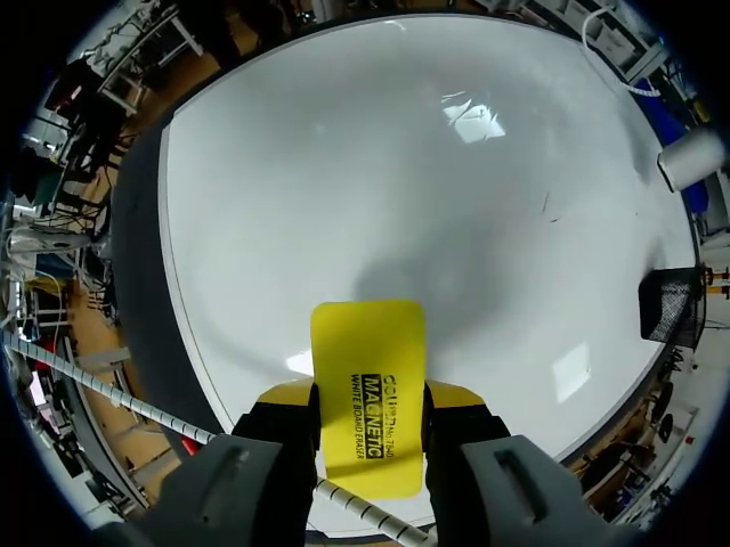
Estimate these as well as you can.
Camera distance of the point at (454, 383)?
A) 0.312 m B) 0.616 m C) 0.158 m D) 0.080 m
C
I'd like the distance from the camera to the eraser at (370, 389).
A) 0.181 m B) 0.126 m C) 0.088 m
C
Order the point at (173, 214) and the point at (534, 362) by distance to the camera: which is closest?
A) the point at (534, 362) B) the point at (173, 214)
A
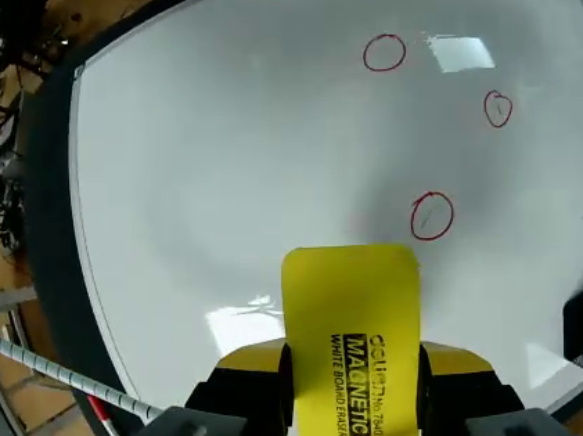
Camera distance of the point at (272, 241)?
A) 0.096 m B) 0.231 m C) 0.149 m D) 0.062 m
B
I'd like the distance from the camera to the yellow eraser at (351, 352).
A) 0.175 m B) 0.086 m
B
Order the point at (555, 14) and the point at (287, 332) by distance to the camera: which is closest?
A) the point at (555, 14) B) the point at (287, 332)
B
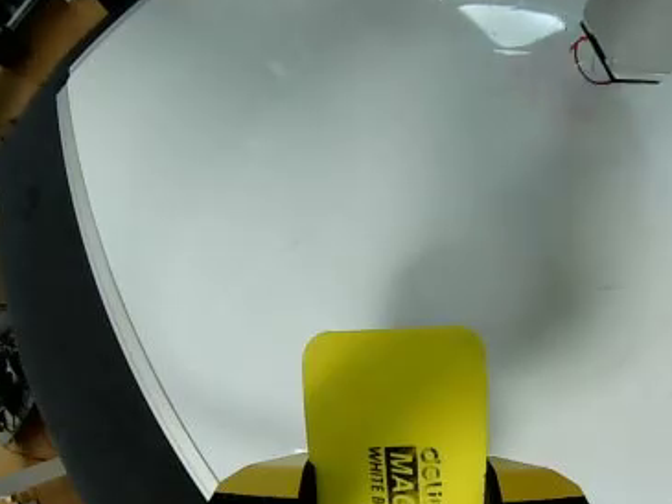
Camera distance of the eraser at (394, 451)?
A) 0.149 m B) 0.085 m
B
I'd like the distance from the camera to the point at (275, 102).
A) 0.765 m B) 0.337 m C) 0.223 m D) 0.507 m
C
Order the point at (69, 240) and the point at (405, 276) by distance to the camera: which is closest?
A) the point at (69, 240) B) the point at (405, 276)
B
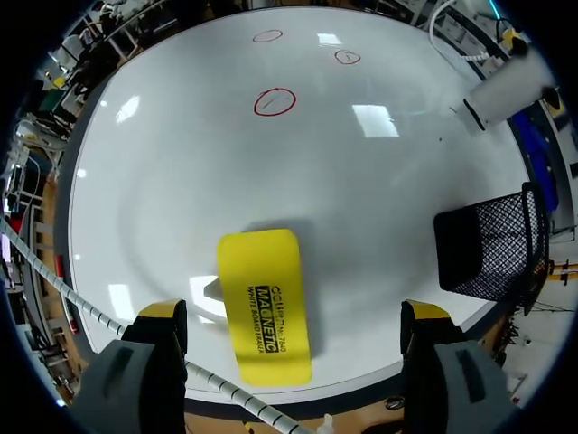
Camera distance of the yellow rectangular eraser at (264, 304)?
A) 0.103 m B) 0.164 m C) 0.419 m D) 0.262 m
A
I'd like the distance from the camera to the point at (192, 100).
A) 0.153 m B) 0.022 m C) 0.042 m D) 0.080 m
A
